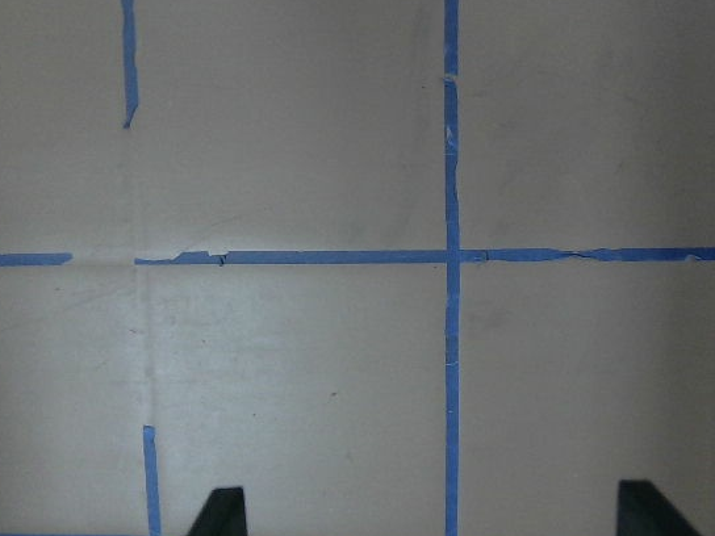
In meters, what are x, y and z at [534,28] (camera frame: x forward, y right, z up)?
(0.437, 0.128, 0.175)

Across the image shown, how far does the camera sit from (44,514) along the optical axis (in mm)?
521

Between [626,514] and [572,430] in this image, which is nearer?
[626,514]

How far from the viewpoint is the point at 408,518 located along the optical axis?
0.488 metres

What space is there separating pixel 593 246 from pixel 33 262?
1.436 feet

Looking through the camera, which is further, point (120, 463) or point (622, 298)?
point (120, 463)

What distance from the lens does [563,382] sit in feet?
1.518

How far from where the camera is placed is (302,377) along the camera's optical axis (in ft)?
1.589

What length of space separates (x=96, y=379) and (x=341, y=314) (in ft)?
0.680

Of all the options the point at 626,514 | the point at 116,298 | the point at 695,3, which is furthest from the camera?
the point at 116,298

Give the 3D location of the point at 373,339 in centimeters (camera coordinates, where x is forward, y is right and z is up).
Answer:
(47.5, 1.3, -5.6)

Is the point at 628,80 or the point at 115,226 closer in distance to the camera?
the point at 628,80

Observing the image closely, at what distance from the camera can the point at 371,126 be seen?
45.7 centimetres

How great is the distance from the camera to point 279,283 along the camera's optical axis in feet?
1.567

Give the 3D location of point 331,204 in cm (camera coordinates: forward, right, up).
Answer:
(46.7, -1.9, 4.9)

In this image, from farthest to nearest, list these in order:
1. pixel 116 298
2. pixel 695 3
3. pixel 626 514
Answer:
pixel 116 298 > pixel 695 3 > pixel 626 514

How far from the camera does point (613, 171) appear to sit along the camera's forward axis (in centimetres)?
44.2

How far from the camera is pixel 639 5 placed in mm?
427

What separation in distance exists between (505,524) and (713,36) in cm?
40.2

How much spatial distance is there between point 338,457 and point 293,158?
240mm

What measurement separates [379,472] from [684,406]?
0.798ft

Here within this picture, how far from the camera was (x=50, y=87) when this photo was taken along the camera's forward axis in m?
0.479

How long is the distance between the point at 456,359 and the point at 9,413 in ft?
1.213
